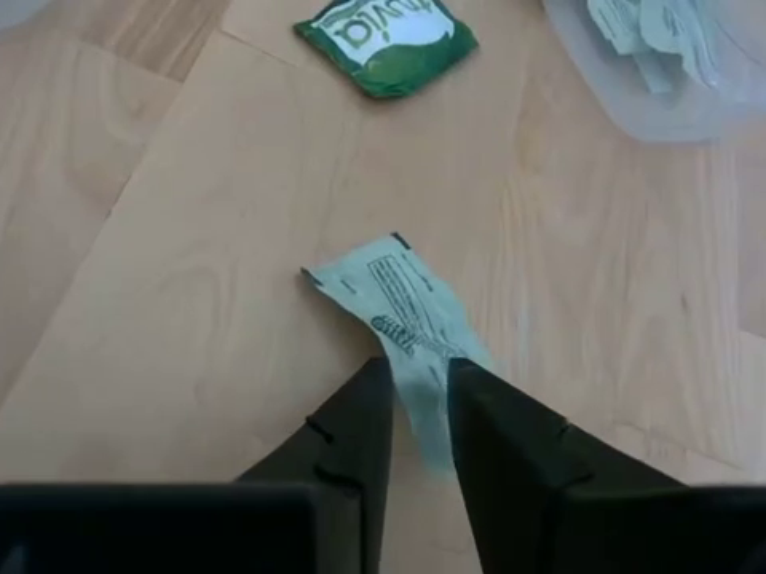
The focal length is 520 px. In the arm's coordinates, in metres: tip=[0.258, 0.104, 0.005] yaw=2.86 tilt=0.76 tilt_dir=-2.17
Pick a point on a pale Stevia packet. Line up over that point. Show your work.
Pale Stevia packet: pixel (394, 295)
Going straight down, the gripper lands at: (406, 382)
Offset right in the picture ~ -0.003 m
Offset up in the picture ~ 0.020 m
Picture right, in the arm's axes = (cos(yaw), sin(yaw)) = (cos(2.86), sin(2.86)) = (-0.961, 0.278)
Picture up, in the arm's axes = (-sin(yaw), cos(yaw)) = (-0.278, -0.961)
Move = offset right * picture right + offset up * picture up = -0.003 * (-0.961, 0.278) + 0.020 * (-0.278, -0.961) = (-0.003, -0.020) m
New position = tip + move = (0.258, 0.104) + (-0.003, -0.020) = (0.255, 0.084) m
Length of the move = sqrt((-0.003)**2 + (-0.020)**2) = 0.02022 m
Lined up to begin with (within 0.02 m)? 0.02022 >= 0.02, so no
